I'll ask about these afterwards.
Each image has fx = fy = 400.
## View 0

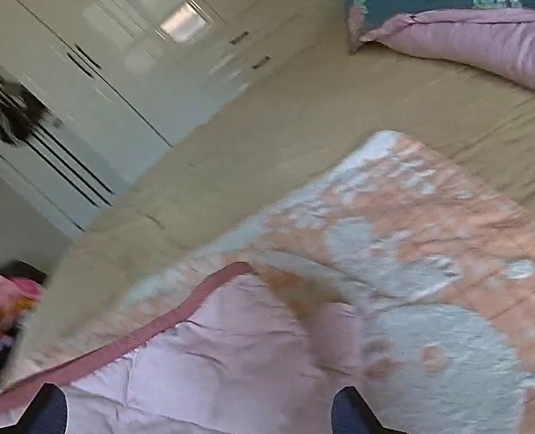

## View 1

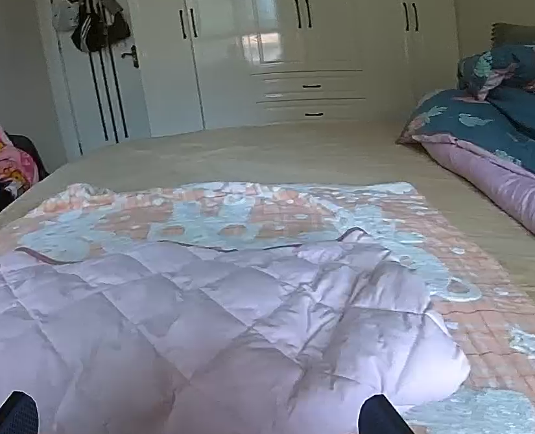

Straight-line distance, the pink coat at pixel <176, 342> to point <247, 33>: 2.63m.
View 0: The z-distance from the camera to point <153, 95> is 2.37m.
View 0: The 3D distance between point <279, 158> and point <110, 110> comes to 1.95m.
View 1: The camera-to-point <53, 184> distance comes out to 1.21m.
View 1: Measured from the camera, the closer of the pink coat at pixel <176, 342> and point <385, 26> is the pink coat at pixel <176, 342>.
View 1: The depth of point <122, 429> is 0.26m.
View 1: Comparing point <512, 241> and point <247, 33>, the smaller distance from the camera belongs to point <512, 241>.
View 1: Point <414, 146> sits 1.41m from the camera.
